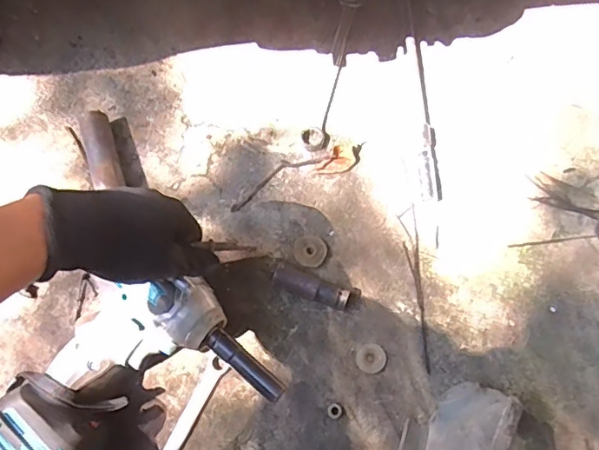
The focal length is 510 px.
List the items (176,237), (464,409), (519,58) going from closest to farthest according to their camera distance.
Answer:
(176,237), (464,409), (519,58)

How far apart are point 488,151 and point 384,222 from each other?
0.485 ft

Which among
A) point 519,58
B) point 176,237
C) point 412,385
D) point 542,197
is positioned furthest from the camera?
point 519,58

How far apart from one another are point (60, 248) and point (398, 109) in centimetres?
40.9

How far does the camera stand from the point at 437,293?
533mm

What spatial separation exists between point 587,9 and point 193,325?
59.8cm

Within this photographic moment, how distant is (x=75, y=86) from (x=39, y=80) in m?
0.045

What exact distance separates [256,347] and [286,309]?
0.162ft

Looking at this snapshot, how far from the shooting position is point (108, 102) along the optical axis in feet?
1.994

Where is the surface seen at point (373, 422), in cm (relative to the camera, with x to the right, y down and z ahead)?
(7.2, 19.1, 49.6)

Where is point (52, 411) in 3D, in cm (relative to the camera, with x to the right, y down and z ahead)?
(-21.1, 15.9, 43.7)

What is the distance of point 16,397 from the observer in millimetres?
438

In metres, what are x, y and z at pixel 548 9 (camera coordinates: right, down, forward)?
(0.307, -0.267, 0.633)

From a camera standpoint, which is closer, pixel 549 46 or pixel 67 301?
pixel 67 301

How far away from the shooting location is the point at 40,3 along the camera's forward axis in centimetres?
64.7

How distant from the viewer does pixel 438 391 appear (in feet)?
1.649

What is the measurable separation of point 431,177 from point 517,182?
0.322ft

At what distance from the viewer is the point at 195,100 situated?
60.5 cm

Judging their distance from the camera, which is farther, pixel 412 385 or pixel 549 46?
pixel 549 46

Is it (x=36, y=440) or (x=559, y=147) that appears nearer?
(x=36, y=440)

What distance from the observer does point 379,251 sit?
1.797 feet

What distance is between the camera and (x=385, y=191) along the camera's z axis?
56.3 cm

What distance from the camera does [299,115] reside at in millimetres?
597
